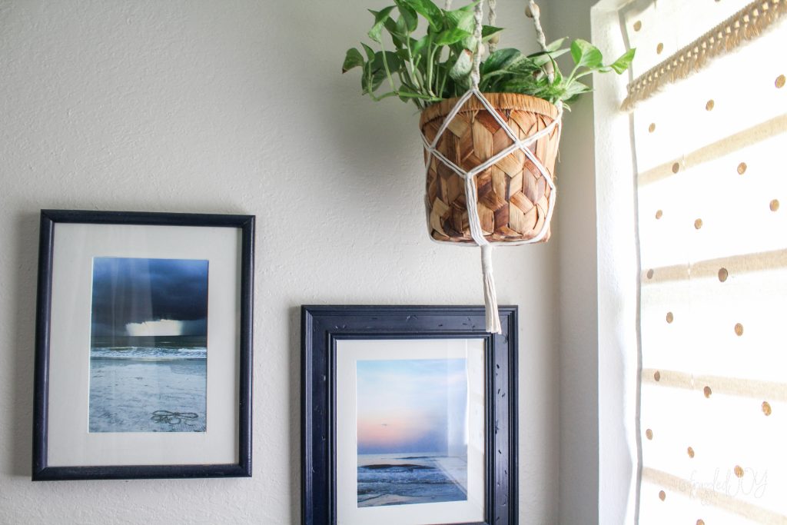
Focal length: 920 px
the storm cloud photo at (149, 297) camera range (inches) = 46.1
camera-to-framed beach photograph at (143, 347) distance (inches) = 46.0
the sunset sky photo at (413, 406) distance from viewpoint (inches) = 47.8
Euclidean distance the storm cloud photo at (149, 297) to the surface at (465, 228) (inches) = 16.5
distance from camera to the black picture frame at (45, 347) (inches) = 44.8
